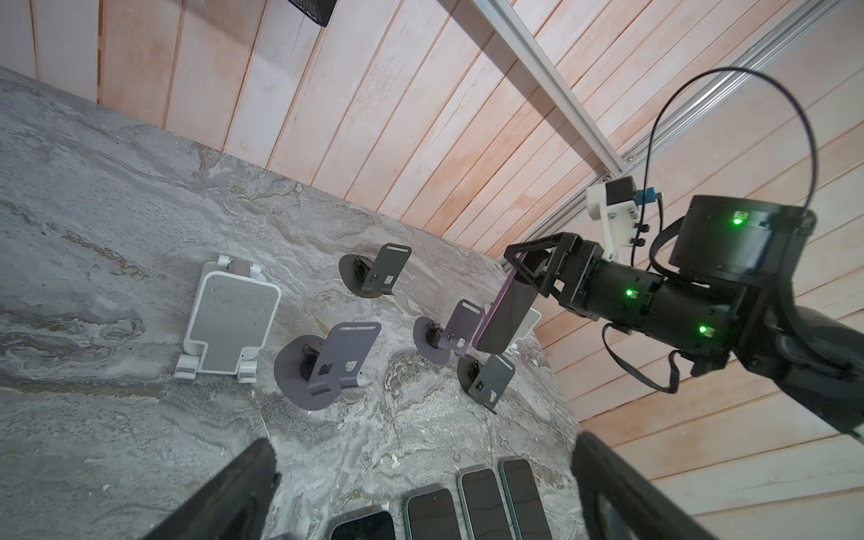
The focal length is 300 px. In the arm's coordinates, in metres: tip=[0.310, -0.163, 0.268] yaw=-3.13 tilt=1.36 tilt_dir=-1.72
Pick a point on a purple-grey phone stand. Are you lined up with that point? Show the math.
Purple-grey phone stand: at (316, 366)
Going straight down, the gripper lands: below the image
Offset right in the image ~ 0.014 m
Offset up in the image ~ 0.136 m
Image right, in the arm's axes = (cos(yaw), sin(yaw)) = (cos(-3.13), sin(-3.13)) = (-1.000, -0.012)
Image up, in the arm's axes = (-sin(yaw), cos(yaw)) = (0.012, -1.000)
Move = offset right * image right + offset up * image up = 0.014 * (-1.000, -0.012) + 0.136 * (0.012, -1.000) = (-0.012, -0.136) m
Target = tip + move = (0.310, -0.163) + (-0.012, -0.136) = (0.298, -0.299) m
Distance to move = sqrt((-0.012)**2 + (-0.136)**2) = 0.137 m
Lined up (within 0.02 m)? 0.137 >= 0.02, so no
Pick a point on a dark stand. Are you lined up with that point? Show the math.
Dark stand: at (370, 278)
Going straight down, the gripper lands: below the image
Offset right in the image ~ 0.063 m
Offset up in the image ~ 0.305 m
Image right, in the arm's axes = (cos(yaw), sin(yaw)) = (cos(-3.13), sin(-3.13)) = (-1.000, -0.012)
Image up, in the arm's axes = (-sin(yaw), cos(yaw)) = (0.012, -1.000)
Move = offset right * image right + offset up * image up = 0.063 * (-1.000, -0.012) + 0.305 * (0.012, -1.000) = (-0.059, -0.306) m
Target = tip + move = (0.310, -0.163) + (-0.059, -0.306) = (0.251, -0.469) m
Distance to move = sqrt((-0.059)**2 + (-0.306)**2) = 0.312 m
Lined up (within 0.02 m)? 0.312 >= 0.02, so no
